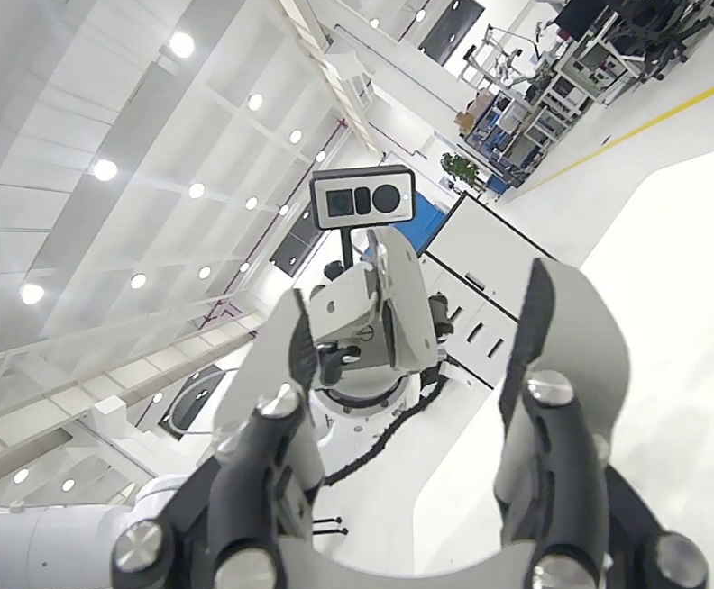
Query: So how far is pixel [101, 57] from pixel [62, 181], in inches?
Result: 45.4 in or so.
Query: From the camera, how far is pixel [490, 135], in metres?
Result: 5.961 m from the camera.
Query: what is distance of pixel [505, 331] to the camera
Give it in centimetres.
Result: Estimated at 219.5 cm.
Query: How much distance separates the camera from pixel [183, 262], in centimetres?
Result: Around 647.6 cm.
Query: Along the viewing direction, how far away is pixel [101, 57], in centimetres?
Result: Depth: 343.5 cm.
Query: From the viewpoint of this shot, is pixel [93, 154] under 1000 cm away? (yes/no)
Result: yes
